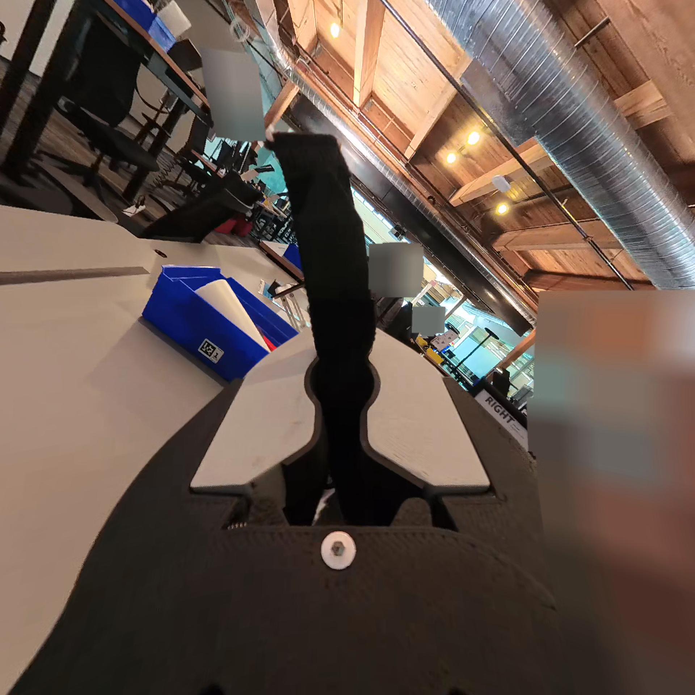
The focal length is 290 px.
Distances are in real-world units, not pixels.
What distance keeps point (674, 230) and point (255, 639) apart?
328.9 centimetres

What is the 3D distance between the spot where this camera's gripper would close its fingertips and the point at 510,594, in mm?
113

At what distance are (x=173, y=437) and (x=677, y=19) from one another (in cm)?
273.2

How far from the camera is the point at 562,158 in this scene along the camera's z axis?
2.151m

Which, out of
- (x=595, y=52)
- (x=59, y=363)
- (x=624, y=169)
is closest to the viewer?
(x=59, y=363)

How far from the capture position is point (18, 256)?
42.3 centimetres

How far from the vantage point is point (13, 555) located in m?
0.208

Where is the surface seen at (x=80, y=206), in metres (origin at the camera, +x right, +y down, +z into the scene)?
(-0.813, -0.431, 0.889)

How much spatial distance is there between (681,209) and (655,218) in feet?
0.509

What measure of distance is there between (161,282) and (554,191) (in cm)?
496.1

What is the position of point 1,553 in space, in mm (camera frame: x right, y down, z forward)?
(-243, 145, 205)

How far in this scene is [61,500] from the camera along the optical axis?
24.9 cm

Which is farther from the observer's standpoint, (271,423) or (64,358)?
(64,358)

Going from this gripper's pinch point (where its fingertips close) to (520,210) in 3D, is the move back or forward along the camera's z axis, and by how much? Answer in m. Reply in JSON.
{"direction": "forward", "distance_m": 4.723}

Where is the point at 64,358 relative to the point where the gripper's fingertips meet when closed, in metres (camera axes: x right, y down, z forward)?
(-0.339, 0.022, 0.207)

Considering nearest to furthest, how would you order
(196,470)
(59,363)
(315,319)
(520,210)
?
1. (196,470)
2. (315,319)
3. (59,363)
4. (520,210)

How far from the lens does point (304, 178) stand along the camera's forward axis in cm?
8.1

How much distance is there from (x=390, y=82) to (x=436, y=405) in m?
6.148

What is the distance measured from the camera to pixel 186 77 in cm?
191.0

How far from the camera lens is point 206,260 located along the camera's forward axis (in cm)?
107.9

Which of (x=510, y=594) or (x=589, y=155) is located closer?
(x=510, y=594)

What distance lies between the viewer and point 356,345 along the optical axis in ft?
0.319

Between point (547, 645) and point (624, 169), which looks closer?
point (547, 645)

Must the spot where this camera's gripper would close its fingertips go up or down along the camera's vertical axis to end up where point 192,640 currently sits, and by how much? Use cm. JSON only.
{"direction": "down", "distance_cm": 4.9}

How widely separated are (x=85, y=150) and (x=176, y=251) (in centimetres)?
360.3

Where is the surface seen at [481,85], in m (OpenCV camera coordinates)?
(0.994, -1.943, 2.167)

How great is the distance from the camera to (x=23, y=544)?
214 mm
